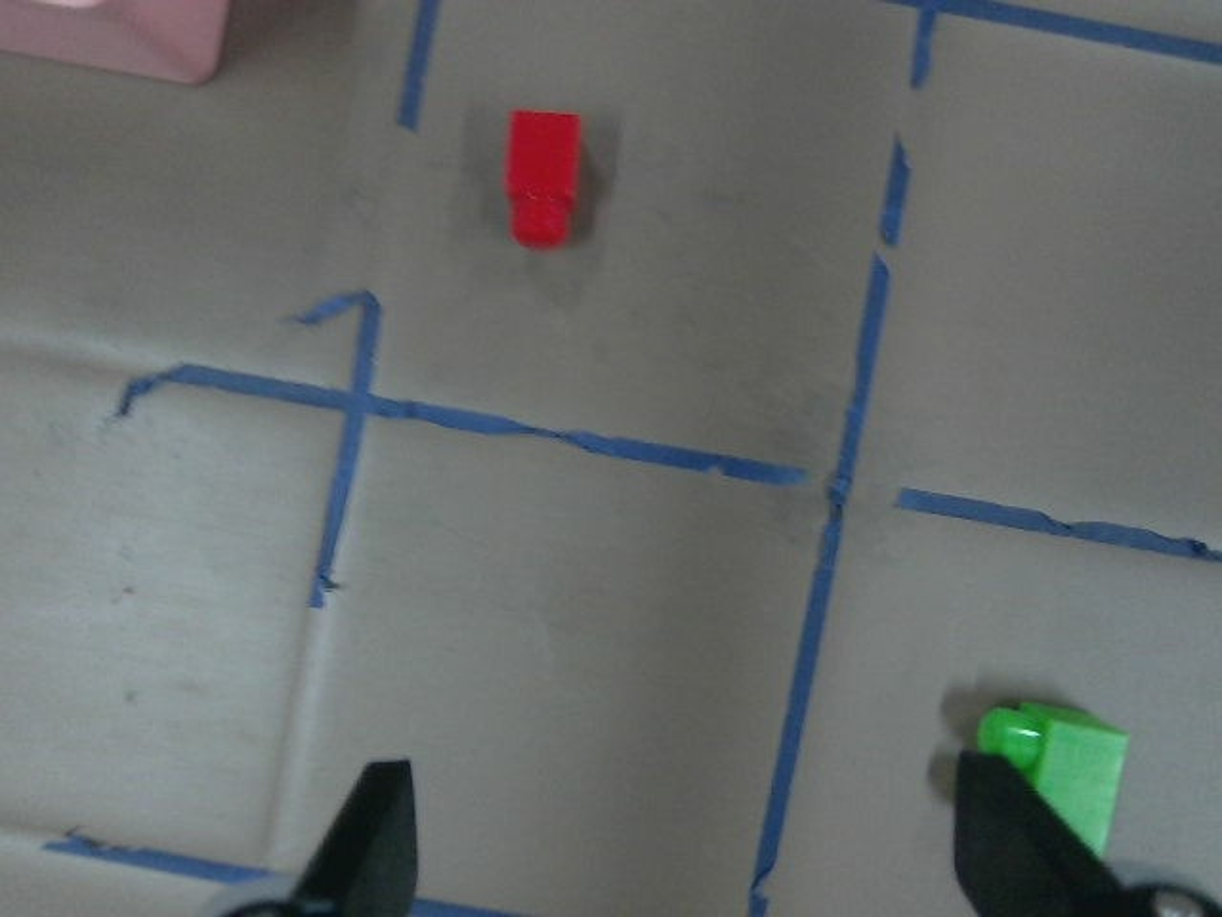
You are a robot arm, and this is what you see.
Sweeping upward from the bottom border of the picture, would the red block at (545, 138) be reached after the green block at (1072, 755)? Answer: yes
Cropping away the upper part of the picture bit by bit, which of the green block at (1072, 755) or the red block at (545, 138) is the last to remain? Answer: the green block
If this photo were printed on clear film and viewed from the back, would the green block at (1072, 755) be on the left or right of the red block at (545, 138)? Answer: left
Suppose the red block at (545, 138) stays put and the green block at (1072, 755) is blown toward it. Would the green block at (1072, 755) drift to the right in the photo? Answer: no
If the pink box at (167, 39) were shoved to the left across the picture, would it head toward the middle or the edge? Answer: the edge
